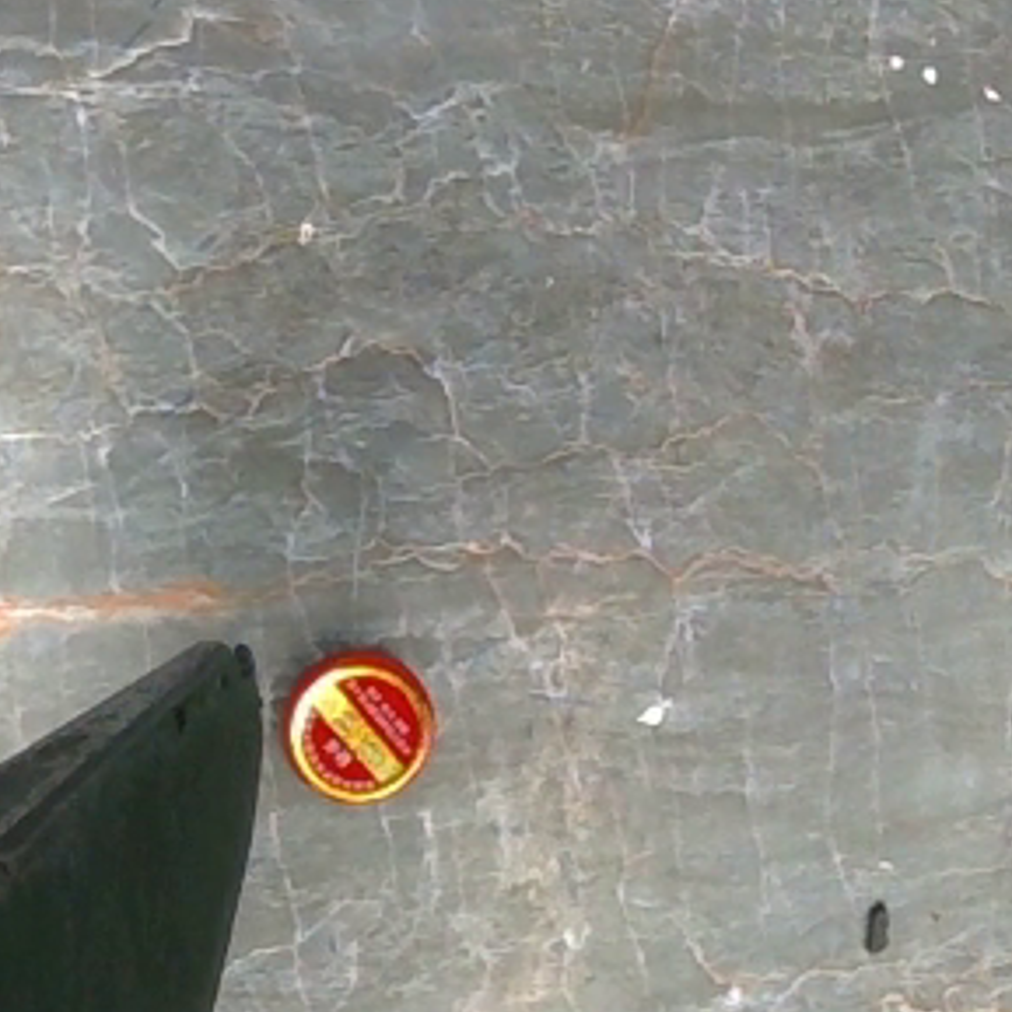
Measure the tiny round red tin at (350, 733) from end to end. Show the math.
Actual span: about 2.5 cm
Edge pixels: (306, 779), (412, 672)
Apparent span = sqrt((412 - 306)^2 + (779 - 672)^2) = 151 px
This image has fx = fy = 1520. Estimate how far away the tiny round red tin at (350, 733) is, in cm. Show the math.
Depth = focal length * actual span / apparent span = 1520 * 2.5 / 151 = 25.2 cm
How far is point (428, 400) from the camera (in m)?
0.266
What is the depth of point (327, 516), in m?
0.262
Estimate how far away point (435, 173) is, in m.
0.263
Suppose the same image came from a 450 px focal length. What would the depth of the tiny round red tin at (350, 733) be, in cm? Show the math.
Depth = focal length * actual span / apparent span = 450 * 2.5 / 151 = 7.5 cm
